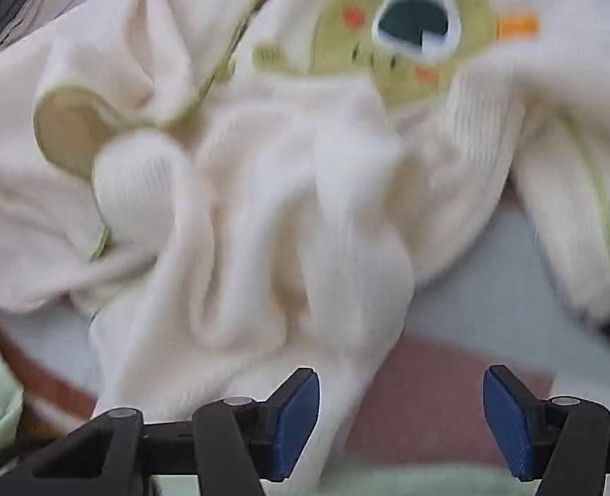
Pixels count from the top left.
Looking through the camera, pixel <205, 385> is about 220 millimetres away.
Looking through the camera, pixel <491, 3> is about 257 millimetres away.
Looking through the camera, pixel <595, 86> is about 167 millimetres away.
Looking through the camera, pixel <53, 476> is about 74 millimetres away.
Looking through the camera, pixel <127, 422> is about 88 millimetres away.
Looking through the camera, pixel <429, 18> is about 267 millimetres away.
